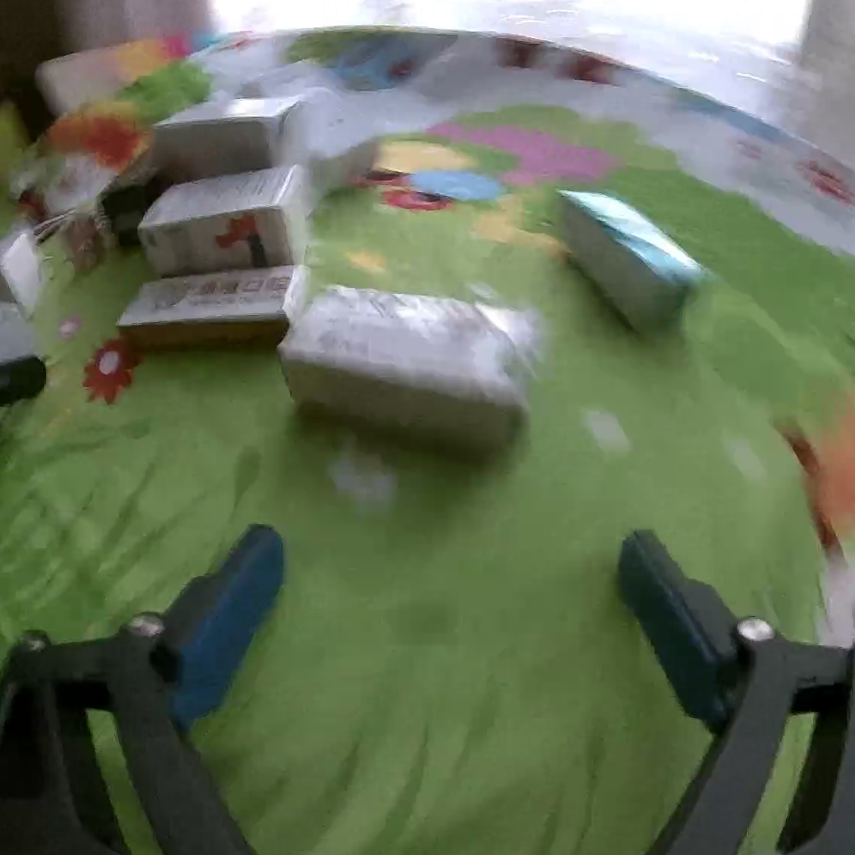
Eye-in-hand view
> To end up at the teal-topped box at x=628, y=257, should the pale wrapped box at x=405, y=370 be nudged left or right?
Right
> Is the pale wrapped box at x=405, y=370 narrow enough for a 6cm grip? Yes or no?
Yes
